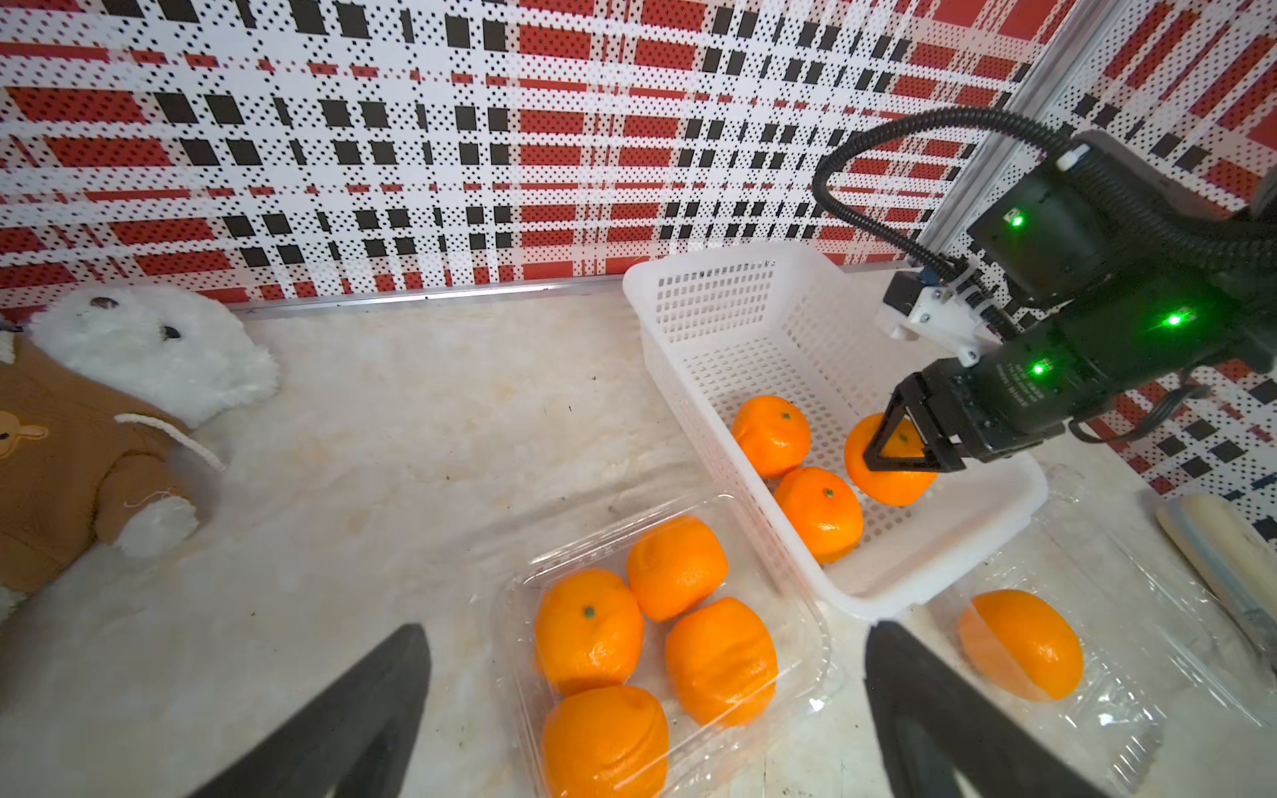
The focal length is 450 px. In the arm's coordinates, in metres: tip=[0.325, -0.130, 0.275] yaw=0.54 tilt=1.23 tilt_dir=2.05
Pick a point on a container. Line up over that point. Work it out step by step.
Container: at (711, 752)
Spot straight below the gripper: (578, 765)
Offset right in the picture ≈ 0.094 m
Offset up in the picture ≈ 0.015 m
Picture right, in the arm's axes = (cos(yaw), sin(yaw)) = (cos(0.54), sin(0.54)) = (0.858, 0.514)
Picture up, in the arm's axes = (-sin(yaw), cos(yaw)) = (-0.514, 0.858)
Move = offset right × picture right + offset up × picture up = 0.094 × (0.858, 0.514) + 0.015 × (-0.514, 0.858) = (0.073, 0.061) m
Goal = tip + move = (0.325, -0.130) + (0.073, 0.061) = (0.398, -0.069) m
Length of the move = √(0.073² + 0.061²) = 0.095 m
Lined up before the move (within 0.02 m)? 0.095 ≥ 0.02, so no
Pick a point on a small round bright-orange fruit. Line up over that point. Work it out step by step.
Small round bright-orange fruit: at (587, 627)
Spot straight below the gripper: (578, 765)
Offset right in the picture ≈ 0.000 m
Offset up in the picture ≈ 0.066 m
Picture right, in the arm's axes = (cos(yaw), sin(yaw)) = (cos(0.54), sin(0.54)) = (0.858, 0.514)
Picture up, in the arm's axes = (-sin(yaw), cos(yaw)) = (-0.514, 0.858)
Move = offset right × picture right + offset up × picture up = 0.000 × (0.858, 0.514) + 0.066 × (-0.514, 0.858) = (-0.034, 0.057) m
Goal = tip + move = (0.325, -0.130) + (-0.034, 0.057) = (0.291, -0.073) m
Length of the move = √((-0.034)² + 0.057²) = 0.066 m
Lined up before the move (within 0.02 m)? 0.066 ≥ 0.02, so no
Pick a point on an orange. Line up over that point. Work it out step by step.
Orange: at (720, 652)
Spot straight below the gripper: (578, 765)
Offset right in the picture ≈ 0.088 m
Offset up in the picture ≈ 0.058 m
Picture right, in the arm's axes = (cos(yaw), sin(yaw)) = (cos(0.54), sin(0.54)) = (0.858, 0.514)
Picture up, in the arm's axes = (-sin(yaw), cos(yaw)) = (-0.514, 0.858)
Move = offset right × picture right + offset up × picture up = 0.088 × (0.858, 0.514) + 0.058 × (-0.514, 0.858) = (0.046, 0.095) m
Goal = tip + move = (0.325, -0.130) + (0.046, 0.095) = (0.371, -0.035) m
Length of the move = √(0.046² + 0.095²) = 0.106 m
Lined up before the move (within 0.02 m)? 0.106 ≥ 0.02, so no
